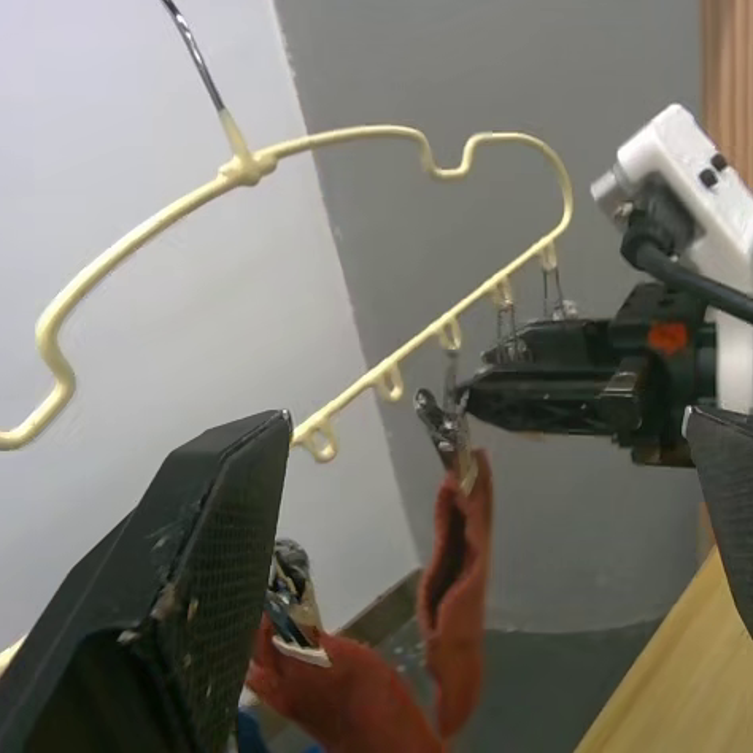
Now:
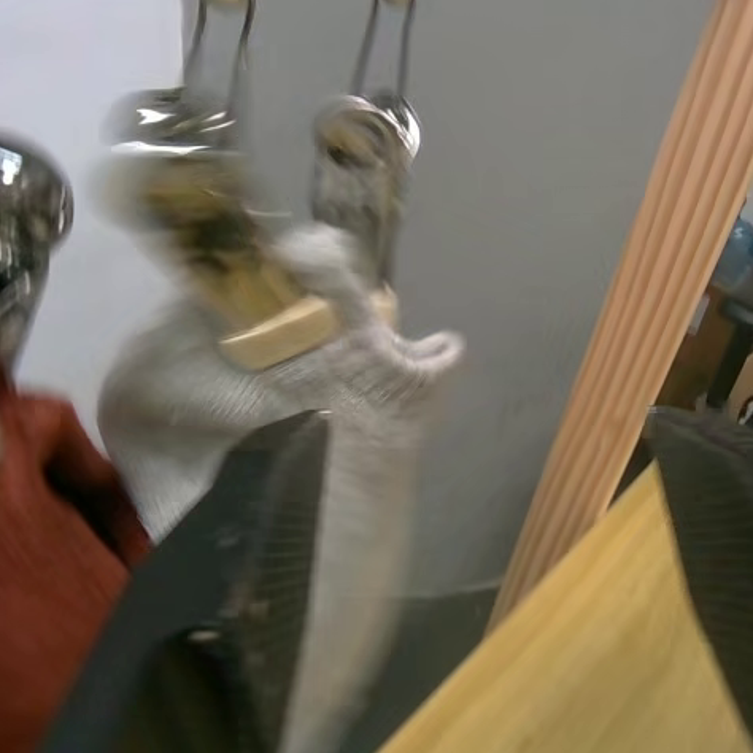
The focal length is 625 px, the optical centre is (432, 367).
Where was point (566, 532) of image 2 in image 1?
hidden
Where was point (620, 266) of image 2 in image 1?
hidden
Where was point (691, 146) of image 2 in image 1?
hidden
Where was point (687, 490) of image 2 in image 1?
on the gripper
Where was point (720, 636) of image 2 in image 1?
on the gripper
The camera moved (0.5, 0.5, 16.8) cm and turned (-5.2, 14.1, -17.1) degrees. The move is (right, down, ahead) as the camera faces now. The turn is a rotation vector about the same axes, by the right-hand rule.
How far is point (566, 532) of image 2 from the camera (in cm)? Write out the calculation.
Match in image 1: hidden, so can't triangulate
Estimated depth ≈ 38.3 cm
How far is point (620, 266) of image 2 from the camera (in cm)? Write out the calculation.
Match in image 1: hidden, so can't triangulate
Estimated depth ≈ 32.2 cm
